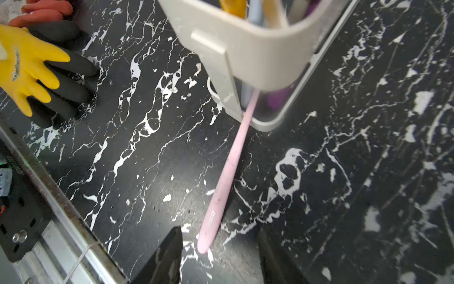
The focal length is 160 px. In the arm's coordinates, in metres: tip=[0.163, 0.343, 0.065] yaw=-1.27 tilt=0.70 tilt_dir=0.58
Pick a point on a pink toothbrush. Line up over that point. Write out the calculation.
Pink toothbrush: pixel (213, 216)
Where the gripper would land: (234, 214)
Gap right in the image ≈ -0.018 m
Gap up in the image ≈ -0.002 m
Image right, in the arm's axes = (cos(yaw), sin(yaw)) = (cos(-1.27), sin(-1.27)) = (0.296, -0.955)
Image up, in the arm's axes = (-sin(yaw), cos(yaw)) = (0.955, 0.296)
Move = gap right × image right + gap up × image up = -0.018 × (0.296, -0.955) + (-0.002) × (0.955, 0.296) = (-0.007, 0.017) m
New position = tip + move = (0.163, 0.343) + (-0.007, 0.017) = (0.156, 0.360) m
Distance to move = √((-0.007)² + 0.017²) = 0.018 m
Lined up before moving (within 0.02 m)? 0.018 < 0.02, so yes
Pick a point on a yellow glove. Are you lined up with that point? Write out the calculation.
Yellow glove: pixel (30, 78)
Where the gripper would land: (234, 214)
Gap right in the image ≈ -0.246 m
Gap up in the image ≈ 0.141 m
Image right, in the arm's axes = (cos(yaw), sin(yaw)) = (cos(-1.27), sin(-1.27)) = (0.296, -0.955)
Image up, in the arm's axes = (-sin(yaw), cos(yaw)) = (0.955, 0.296)
Move = gap right × image right + gap up × image up = -0.246 × (0.296, -0.955) + 0.141 × (0.955, 0.296) = (0.062, 0.277) m
New position = tip + move = (0.163, 0.343) + (0.062, 0.277) = (0.225, 0.620) m
Distance to move = √(0.062² + 0.277²) = 0.284 m
Lined up (within 0.02 m)? 0.284 ≥ 0.02, so no
